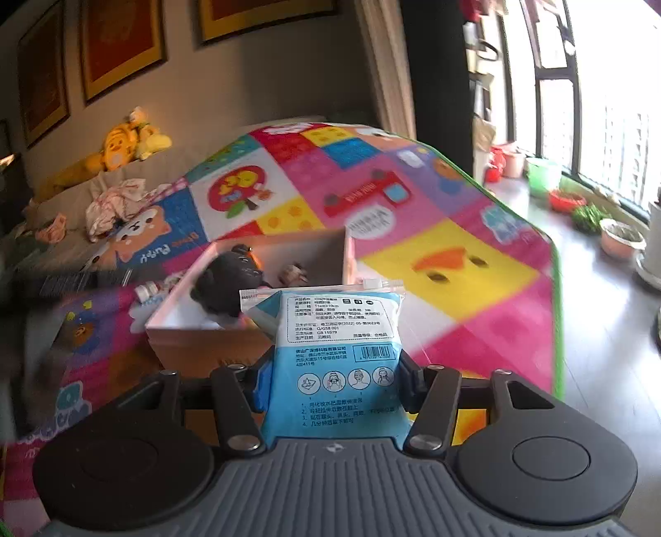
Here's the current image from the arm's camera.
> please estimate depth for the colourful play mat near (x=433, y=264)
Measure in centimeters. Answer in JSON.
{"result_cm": 42.5}
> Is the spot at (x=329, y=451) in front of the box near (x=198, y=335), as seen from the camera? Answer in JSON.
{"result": true}
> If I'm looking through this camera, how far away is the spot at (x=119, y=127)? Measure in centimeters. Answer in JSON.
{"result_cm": 128.3}
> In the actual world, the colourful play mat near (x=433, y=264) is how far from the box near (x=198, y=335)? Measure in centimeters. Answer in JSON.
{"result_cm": 32.2}
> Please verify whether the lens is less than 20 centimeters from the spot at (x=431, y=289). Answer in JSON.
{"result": false}
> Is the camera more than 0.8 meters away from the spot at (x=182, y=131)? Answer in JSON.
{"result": true}
